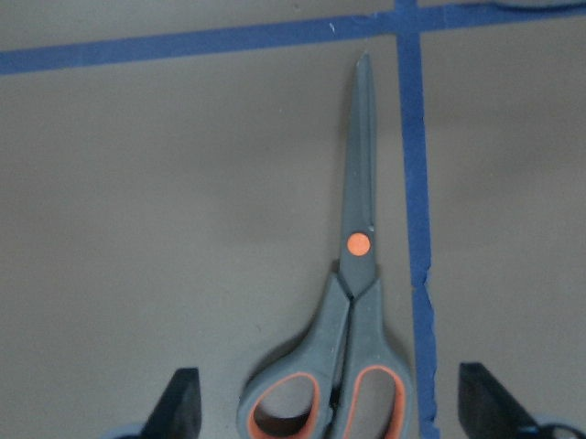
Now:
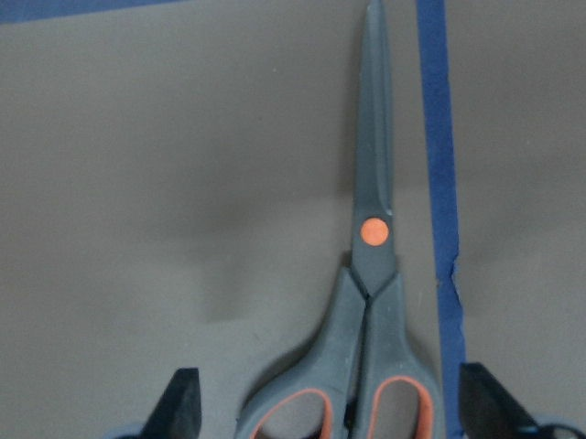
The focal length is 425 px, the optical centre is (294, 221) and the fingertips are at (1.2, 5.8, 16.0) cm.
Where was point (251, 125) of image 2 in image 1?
[259, 154]
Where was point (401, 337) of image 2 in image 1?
[379, 332]
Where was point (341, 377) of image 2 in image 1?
[328, 364]
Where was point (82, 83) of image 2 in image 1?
[125, 115]
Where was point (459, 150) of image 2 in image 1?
[432, 179]
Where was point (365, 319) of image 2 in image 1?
[349, 316]
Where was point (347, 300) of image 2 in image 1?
[334, 300]
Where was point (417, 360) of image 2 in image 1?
[392, 353]
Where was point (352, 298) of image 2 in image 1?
[338, 298]
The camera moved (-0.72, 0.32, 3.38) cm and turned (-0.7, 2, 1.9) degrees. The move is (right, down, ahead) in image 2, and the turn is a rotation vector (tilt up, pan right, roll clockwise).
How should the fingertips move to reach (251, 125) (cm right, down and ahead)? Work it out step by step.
Match in image 1: (259, 154)
Lens distortion: small
Without the rotation = (259, 154) rotated by (0.7, -2, -1.9) degrees = (242, 150)
Parallax in y = 150 - 125 = 25 px
Pixels from centre = 150 - 221 = -71 px
Depth = (focal length * move down - pixels from centre * move ahead) / parallax = (425 * 0.32 - (-71) * 3.38) / 25 = (136 - (-239.98)) / 25 = 375.98 / 25 = 15.0 cm
Right of the camera = (x - centre x) * depth / focal length = (251 - 294) * 15.0 / 425 = -1.5 cm
Down from the camera = (y - centre y) * depth / focal length = (125 - 221) * 15.0 / 425 = -3.4 cm
From the fingertips = (right, down, depth) - fingertips = (-1.5, -3.4, 15.0) - (1.2, 5.8, 16.0) = (-2.7, -9.2, -1.0) cm
Between the fingers? no
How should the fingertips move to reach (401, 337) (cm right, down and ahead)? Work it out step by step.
Match in image 1: (379, 332)
Lens distortion: small
Without the rotation = (379, 332) rotated by (0.7, -2, -1.9) degrees = (367, 323)
Parallax in x = 367 - 401 = -34 px
Pixels from centre = 367 - 294 = 73 px
Depth = (focal length * move right - pixels from centre * move ahead) / parallax = (425 * (-0.72) - 73 * 3.38) / (-34) = (-306 - 246.74) / (-34) = -552.74 / (-34) = 16.3 cm
Right of the camera = (x - centre x) * depth / focal length = (401 - 294) * 16.3 / 425 = 4.1 cm
Down from the camera = (y - centre y) * depth / focal length = (337 - 221) * 16.3 / 425 = 4.4 cm
From the fingertips = (right, down, depth) - fingertips = (4.1, 4.4, 16.3) - (1.2, 5.8, 16.0) = (2.9, -1.4, 0.3) cm
Between the fingers? maybe
